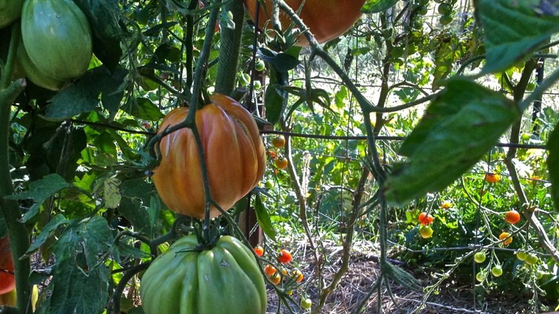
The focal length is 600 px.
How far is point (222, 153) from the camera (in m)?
0.625
